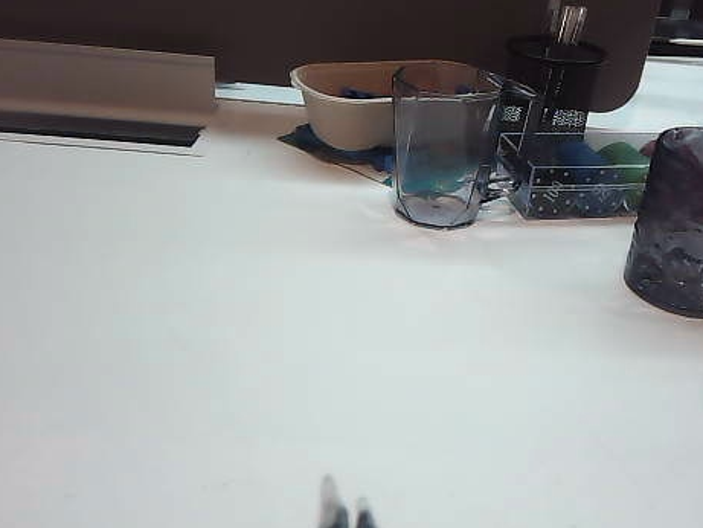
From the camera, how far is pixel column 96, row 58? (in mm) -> 660 mm
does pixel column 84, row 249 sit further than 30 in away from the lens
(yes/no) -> no
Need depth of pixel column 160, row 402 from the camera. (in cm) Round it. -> 34 cm
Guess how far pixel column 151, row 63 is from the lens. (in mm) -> 658 mm
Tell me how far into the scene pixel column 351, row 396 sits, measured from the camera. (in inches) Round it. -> 13 in
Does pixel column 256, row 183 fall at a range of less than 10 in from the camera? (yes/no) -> no
